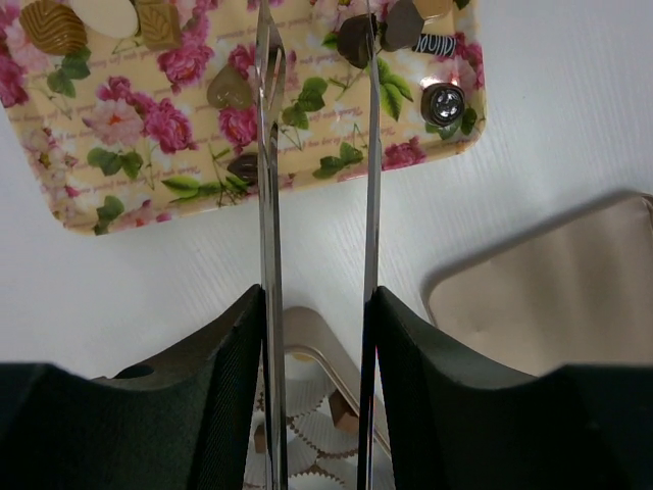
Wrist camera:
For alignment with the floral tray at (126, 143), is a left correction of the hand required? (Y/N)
Y
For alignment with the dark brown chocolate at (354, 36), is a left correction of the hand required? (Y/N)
N
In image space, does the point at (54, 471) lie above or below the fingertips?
below
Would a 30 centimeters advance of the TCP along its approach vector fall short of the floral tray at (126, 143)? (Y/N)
N
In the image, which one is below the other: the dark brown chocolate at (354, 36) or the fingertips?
the fingertips
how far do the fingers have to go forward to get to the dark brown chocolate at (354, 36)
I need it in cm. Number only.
16.3
